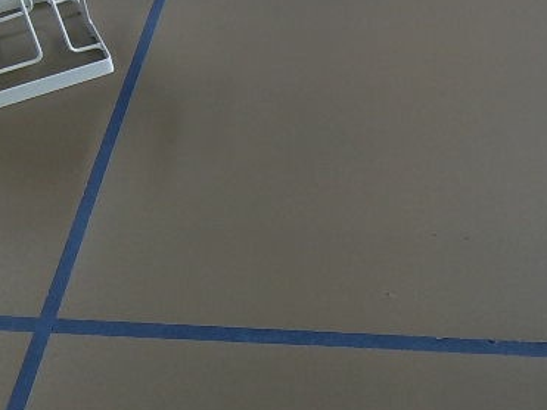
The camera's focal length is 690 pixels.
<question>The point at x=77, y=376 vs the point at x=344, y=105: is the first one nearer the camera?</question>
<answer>Yes.</answer>
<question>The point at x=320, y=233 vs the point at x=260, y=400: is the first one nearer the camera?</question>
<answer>No.</answer>
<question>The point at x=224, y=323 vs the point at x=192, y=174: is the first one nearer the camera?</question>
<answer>Yes.</answer>
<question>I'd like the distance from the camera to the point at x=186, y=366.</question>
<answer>Roughly 39.6 cm.</answer>
